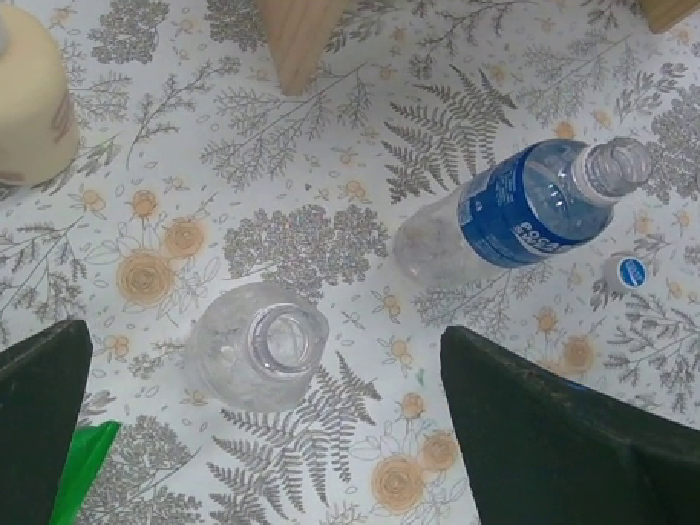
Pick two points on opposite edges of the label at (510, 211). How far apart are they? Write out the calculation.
Real span ≈ 5.9 cm
Edge pixels: (489, 172), (537, 261)
Span in pixels = √((537 − 489)² + (261 − 172)²) = 101 px
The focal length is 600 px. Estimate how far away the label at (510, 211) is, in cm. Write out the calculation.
Distance = focal length × real span / span in pixels = 600 × 5.9 / 101 = 35.0 cm
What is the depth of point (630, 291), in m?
0.513
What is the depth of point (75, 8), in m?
0.470
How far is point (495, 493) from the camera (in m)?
0.117
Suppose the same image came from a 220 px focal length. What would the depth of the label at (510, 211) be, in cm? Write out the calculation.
Distance = focal length × real span / span in pixels = 220 × 5.9 / 101 = 12.9 cm
